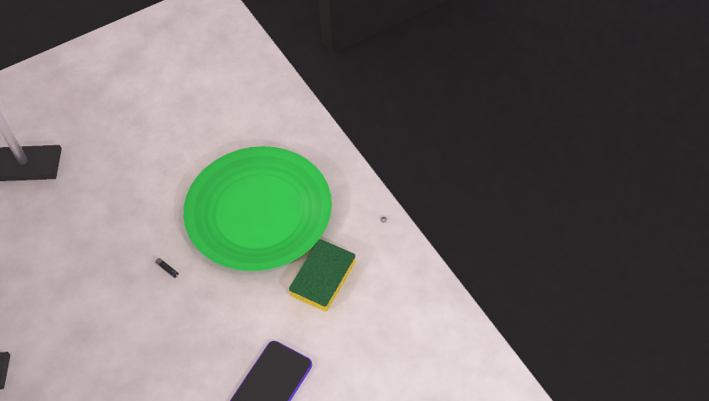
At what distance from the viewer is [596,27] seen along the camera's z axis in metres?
2.755

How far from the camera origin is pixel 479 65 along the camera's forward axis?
2684 millimetres

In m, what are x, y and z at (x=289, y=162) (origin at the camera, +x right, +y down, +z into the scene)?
(-0.112, -0.066, 1.553)

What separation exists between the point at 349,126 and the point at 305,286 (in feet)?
3.978

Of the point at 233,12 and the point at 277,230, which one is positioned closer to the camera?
the point at 277,230

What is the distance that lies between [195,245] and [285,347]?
234 millimetres

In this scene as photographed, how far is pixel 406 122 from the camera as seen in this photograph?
2.573m

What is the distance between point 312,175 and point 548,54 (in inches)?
54.89

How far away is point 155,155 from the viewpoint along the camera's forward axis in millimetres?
1588

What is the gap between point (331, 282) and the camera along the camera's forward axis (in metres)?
1.411

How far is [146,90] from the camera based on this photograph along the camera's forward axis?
65.80 inches

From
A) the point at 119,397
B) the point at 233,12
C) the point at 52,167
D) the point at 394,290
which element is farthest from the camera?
the point at 233,12

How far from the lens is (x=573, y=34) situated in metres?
2.742

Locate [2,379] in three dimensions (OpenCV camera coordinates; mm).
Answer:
(-528, 269, 1349)

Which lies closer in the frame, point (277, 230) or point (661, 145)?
point (277, 230)

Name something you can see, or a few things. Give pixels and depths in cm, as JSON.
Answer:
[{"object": "plate", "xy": [257, 208], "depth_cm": 151.6}]

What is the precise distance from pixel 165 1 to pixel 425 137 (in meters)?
0.968

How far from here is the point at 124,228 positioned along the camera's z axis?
4.940 ft
